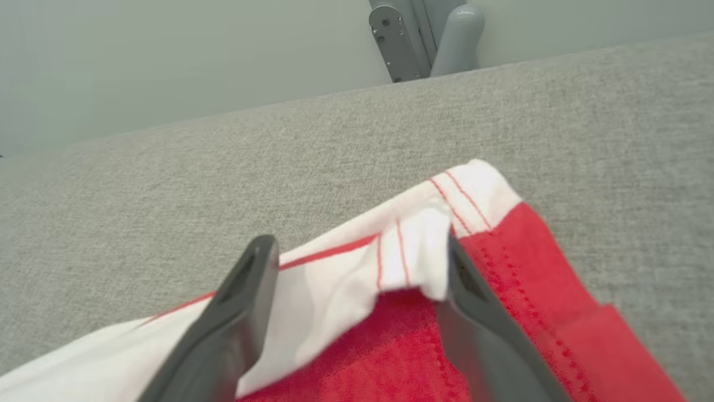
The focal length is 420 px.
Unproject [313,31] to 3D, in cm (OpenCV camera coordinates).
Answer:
(-5.0, -19.5, 48.6)

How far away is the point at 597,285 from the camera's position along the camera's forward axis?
120 millimetres

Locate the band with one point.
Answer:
[405, 247]

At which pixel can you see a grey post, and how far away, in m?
(422,10), 0.455 m

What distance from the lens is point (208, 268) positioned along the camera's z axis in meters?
0.176

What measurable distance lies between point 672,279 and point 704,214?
0.072 feet

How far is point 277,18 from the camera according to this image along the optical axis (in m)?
0.477

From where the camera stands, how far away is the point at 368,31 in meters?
0.478

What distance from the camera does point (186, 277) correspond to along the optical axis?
0.582 ft

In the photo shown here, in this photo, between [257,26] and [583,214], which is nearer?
[583,214]

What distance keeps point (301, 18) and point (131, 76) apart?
27.9 cm

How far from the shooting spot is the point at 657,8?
0.403 metres

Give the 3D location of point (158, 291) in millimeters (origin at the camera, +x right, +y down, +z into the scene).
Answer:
(-86, 39, 177)

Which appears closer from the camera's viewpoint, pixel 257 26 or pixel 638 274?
pixel 638 274

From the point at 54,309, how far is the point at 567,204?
228 millimetres

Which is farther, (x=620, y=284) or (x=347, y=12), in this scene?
(x=347, y=12)

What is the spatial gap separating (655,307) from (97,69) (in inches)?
26.40

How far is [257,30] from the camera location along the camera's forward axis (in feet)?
1.619

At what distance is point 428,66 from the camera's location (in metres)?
0.509
